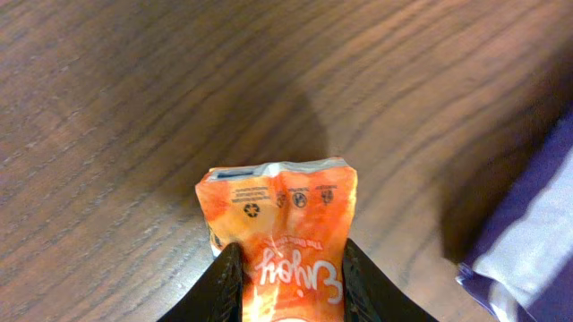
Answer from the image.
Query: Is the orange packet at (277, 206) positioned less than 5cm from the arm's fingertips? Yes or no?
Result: yes
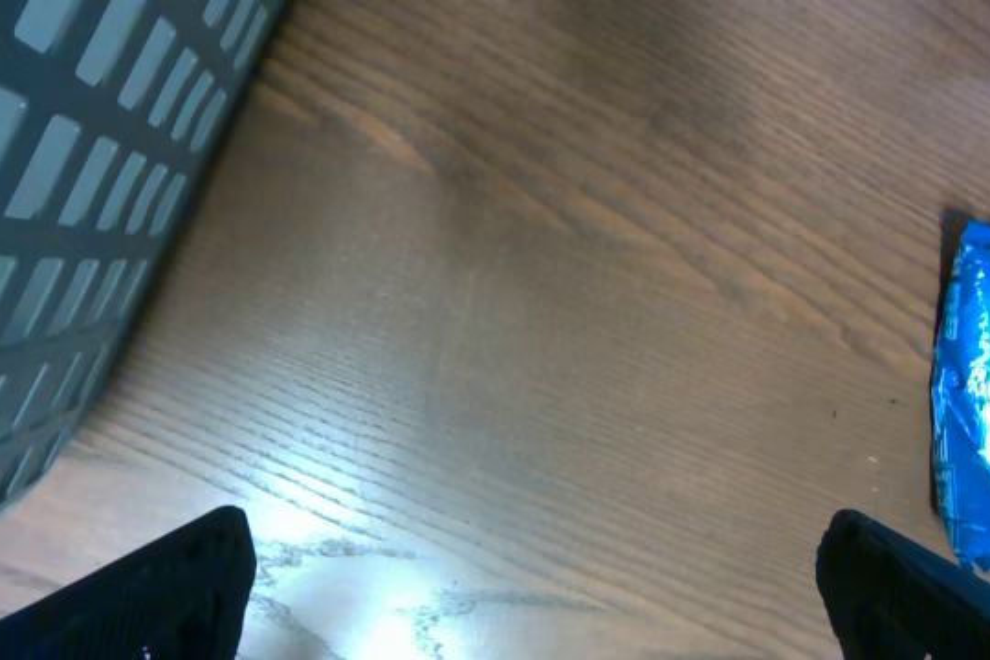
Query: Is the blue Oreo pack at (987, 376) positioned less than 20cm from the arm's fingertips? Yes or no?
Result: no
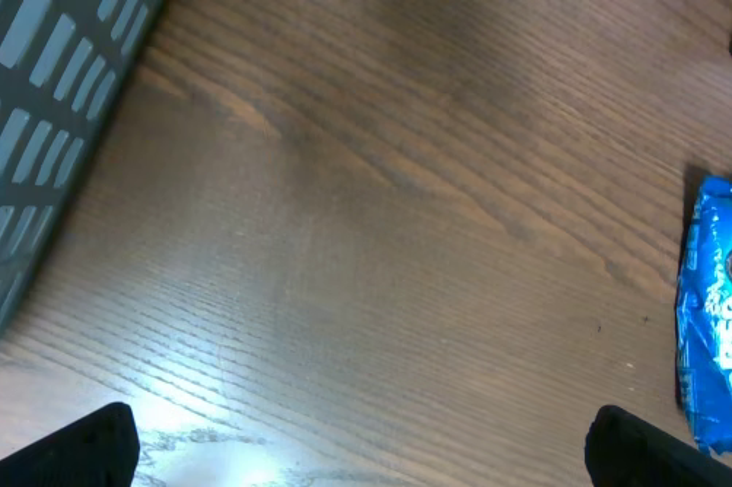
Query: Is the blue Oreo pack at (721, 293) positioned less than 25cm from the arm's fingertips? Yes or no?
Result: no
